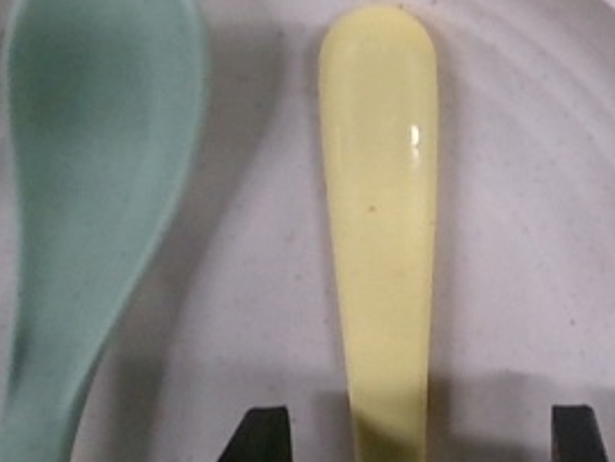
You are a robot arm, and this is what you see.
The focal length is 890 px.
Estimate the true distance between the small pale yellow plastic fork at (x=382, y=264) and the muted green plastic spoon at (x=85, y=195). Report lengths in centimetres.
5.6 cm
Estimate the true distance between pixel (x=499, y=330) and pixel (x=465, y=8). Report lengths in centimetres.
6.3 cm
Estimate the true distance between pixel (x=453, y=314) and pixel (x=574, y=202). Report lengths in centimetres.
3.2 cm
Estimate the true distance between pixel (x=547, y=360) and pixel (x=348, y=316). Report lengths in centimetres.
4.0 cm
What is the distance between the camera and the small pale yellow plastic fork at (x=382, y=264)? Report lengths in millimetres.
The small pale yellow plastic fork at (x=382, y=264) sits about 166 mm away.
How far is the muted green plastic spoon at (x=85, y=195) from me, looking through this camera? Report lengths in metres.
The depth is 0.174 m.
